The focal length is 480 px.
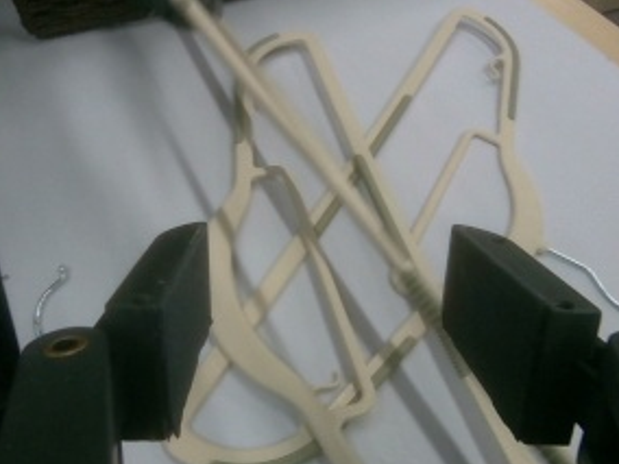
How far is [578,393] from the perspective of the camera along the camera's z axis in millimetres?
74

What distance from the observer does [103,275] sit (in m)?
0.250

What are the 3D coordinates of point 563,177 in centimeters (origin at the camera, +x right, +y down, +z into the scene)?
(17.7, -3.8, 33.9)

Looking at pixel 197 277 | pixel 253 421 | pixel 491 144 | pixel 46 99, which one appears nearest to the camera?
pixel 197 277

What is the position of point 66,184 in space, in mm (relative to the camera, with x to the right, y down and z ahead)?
(-147, -29, 278)

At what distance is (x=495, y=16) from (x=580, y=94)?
0.366ft

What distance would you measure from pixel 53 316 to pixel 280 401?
12.2cm

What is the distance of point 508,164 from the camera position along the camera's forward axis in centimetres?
33.7

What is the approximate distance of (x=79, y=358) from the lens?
0.203ft

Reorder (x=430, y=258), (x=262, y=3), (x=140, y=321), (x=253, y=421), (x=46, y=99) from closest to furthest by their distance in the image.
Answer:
(x=140, y=321) → (x=253, y=421) → (x=430, y=258) → (x=46, y=99) → (x=262, y=3)

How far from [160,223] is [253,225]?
0.180 ft

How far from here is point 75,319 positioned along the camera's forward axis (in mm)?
236

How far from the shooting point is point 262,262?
269 mm

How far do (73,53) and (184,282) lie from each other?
0.332 meters

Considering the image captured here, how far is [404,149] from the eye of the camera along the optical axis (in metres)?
0.333

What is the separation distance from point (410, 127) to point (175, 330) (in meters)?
0.301

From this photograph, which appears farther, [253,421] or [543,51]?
[543,51]

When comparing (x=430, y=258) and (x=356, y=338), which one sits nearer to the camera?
(x=356, y=338)

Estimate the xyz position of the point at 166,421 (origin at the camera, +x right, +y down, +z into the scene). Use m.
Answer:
(-0.022, 0.029, 0.071)

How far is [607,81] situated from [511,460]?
33.2cm

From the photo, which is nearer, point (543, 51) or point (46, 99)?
point (46, 99)

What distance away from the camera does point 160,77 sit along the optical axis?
1.107ft

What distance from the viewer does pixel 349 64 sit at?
375 mm
